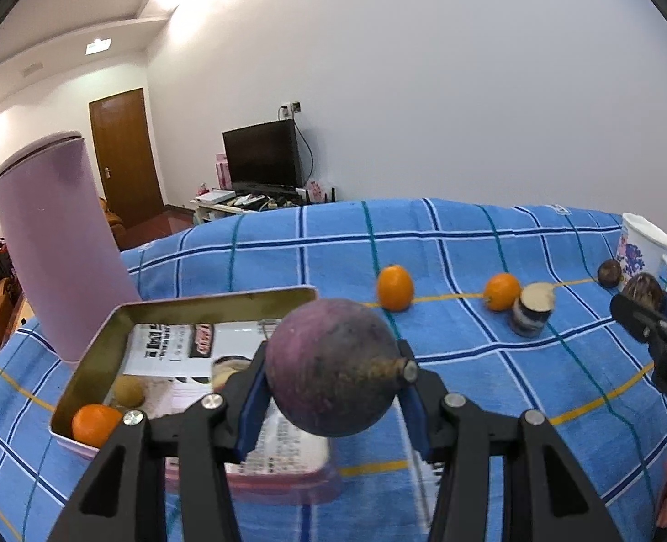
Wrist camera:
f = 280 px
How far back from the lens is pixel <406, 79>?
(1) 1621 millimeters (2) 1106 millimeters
2
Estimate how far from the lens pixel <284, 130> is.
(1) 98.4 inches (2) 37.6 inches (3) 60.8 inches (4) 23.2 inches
3
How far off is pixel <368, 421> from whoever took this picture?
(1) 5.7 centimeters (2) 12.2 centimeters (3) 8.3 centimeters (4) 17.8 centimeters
3
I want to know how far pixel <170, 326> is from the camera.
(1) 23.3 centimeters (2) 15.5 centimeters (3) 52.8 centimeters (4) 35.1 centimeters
1
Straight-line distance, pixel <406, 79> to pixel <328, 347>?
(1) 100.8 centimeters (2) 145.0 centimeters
2
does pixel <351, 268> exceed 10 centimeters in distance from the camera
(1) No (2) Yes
2
